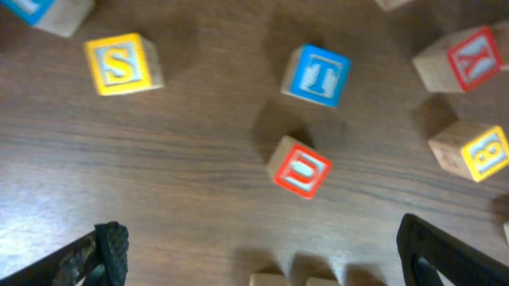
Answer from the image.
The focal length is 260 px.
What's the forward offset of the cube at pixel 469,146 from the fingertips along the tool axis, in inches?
The cube at pixel 469,146: 3.4in.

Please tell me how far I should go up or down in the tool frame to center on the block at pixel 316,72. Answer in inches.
Shift 1.6in up.

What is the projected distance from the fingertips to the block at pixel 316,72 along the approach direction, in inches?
About 3.5in.

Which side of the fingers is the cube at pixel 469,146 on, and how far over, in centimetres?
14.8cm right.

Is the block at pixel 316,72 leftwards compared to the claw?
no

